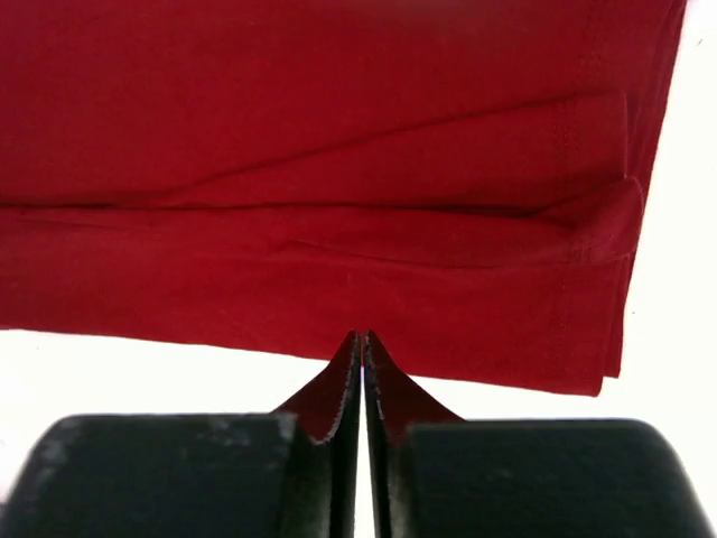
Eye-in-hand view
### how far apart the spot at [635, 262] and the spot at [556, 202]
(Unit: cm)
5.1

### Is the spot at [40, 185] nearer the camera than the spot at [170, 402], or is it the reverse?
spot at [40, 185]

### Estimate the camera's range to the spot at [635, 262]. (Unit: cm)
19.5

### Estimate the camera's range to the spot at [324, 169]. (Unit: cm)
20.6

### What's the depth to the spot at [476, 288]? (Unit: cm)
21.3

